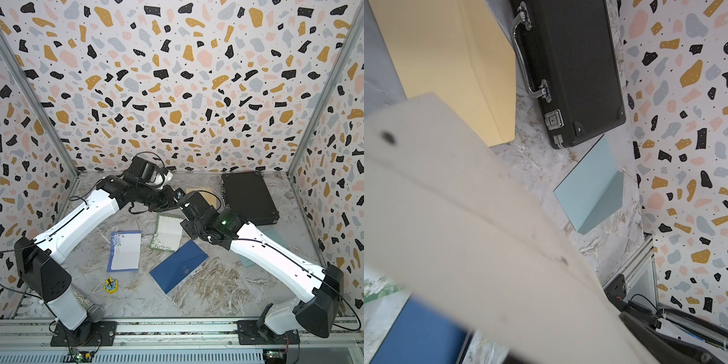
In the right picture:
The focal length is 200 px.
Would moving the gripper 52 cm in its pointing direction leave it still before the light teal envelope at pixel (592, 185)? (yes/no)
No
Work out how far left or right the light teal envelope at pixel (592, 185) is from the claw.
2.3 in right.
